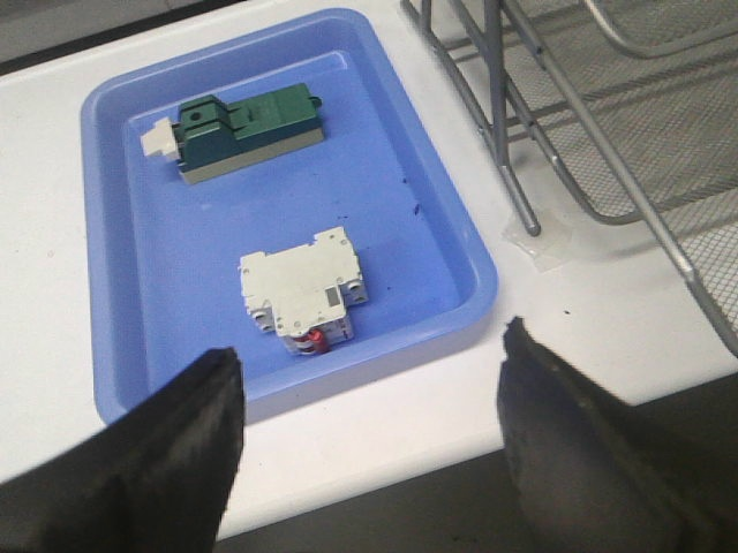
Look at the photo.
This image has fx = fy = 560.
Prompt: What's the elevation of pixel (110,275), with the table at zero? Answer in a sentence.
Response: It's 1.0 inches up.

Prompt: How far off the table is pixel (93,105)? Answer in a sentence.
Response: It's 1.2 inches up.

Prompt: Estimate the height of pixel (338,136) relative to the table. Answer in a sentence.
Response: Its height is 0.0 inches.

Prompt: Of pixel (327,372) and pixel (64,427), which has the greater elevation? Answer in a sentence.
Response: Pixel (327,372) is higher.

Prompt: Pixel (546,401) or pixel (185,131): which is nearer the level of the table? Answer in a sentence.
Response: It's pixel (185,131).

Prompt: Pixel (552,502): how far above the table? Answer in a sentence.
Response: It's 9.6 inches up.

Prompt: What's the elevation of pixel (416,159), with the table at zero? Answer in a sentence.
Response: Its height is 1.0 inches.

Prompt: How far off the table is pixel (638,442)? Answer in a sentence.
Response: Its height is 10.5 inches.

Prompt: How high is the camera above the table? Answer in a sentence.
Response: It's 13.7 inches up.

